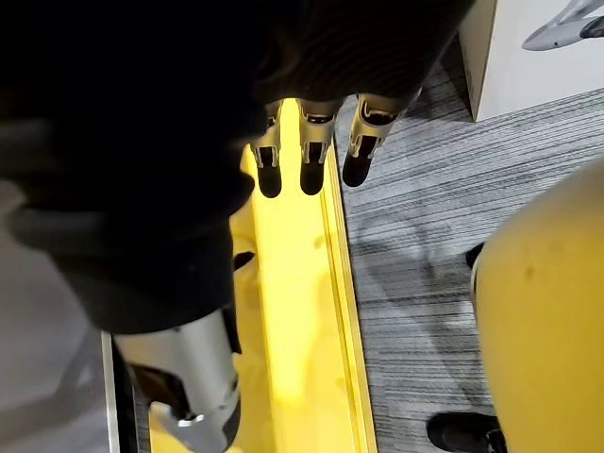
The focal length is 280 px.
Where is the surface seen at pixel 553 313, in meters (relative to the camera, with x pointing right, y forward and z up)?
(0.124, 0.135, -0.037)

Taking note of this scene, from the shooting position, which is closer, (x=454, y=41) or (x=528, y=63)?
(x=528, y=63)

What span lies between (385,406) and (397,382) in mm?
58

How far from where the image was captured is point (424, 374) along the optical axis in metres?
0.563

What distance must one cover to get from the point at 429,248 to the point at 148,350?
581mm

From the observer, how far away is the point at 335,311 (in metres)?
0.438

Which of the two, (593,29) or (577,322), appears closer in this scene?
(577,322)

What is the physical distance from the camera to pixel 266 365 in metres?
0.457

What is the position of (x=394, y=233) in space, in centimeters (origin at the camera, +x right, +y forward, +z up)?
(21.1, 59.0, 0.7)

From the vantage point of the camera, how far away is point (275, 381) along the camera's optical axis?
448 millimetres

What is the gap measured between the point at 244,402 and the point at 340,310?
21.4 centimetres

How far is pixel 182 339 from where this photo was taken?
0.217 feet

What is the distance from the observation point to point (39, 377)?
689 mm

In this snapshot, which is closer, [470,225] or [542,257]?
[542,257]

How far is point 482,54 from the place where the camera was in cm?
37.3

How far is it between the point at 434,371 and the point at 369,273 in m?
0.222

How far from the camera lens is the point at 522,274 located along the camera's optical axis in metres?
0.158

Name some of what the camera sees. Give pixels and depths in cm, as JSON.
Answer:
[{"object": "grey floor", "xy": [425, 236], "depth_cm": 56.6}]
